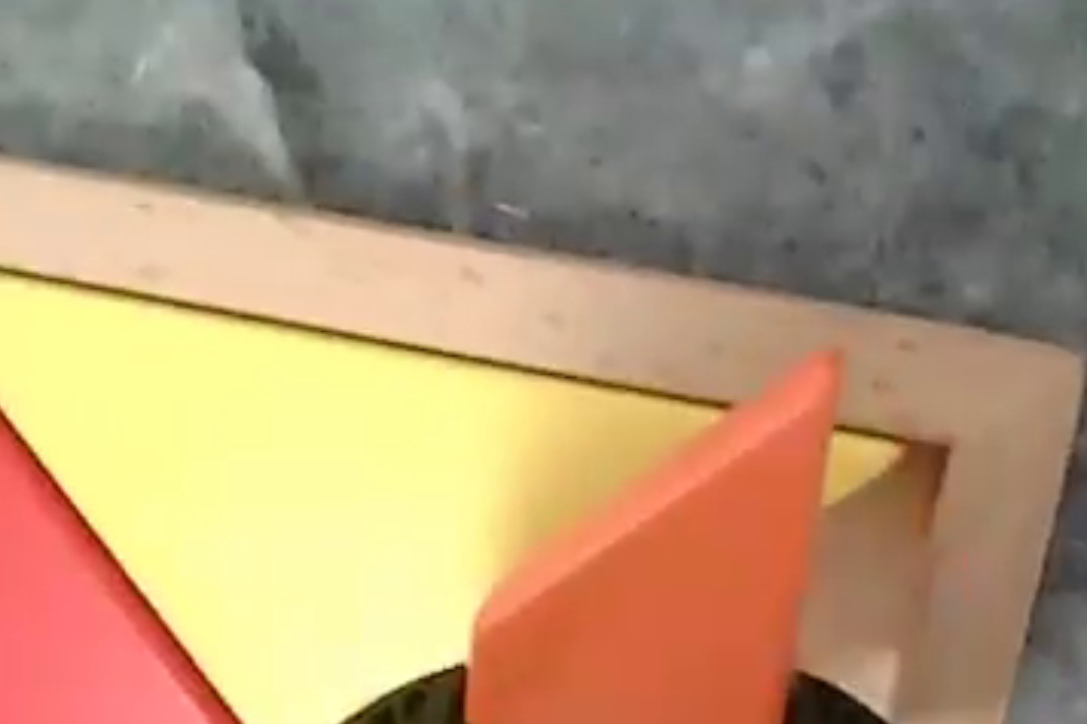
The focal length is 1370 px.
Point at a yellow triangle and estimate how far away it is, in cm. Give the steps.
Pixel: (331, 484)
Edge pixels: (236, 717), (309, 330)
Span in pixels = sqrt((309 - 236)^2 + (717 - 330)^2) = 394 px
Real span ≈ 4.1 cm
Depth = focal length * real span / span in pixels = 1370 * 4.1 / 394 = 14.3 cm
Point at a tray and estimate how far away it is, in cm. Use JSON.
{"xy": [984, 533], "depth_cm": 12.4}
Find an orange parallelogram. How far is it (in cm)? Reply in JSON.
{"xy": [636, 698], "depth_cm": 11.1}
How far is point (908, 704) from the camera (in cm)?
13.0
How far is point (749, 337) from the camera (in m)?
0.122
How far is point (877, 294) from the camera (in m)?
0.128
